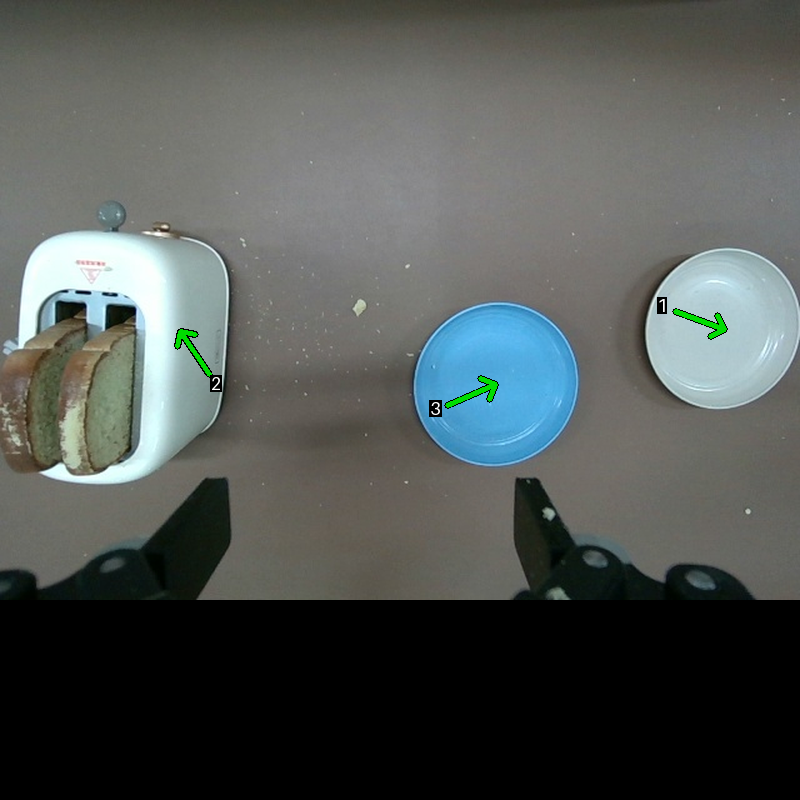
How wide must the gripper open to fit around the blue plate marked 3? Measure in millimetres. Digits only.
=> 199
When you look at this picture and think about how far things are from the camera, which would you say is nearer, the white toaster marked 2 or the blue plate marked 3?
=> white toaster
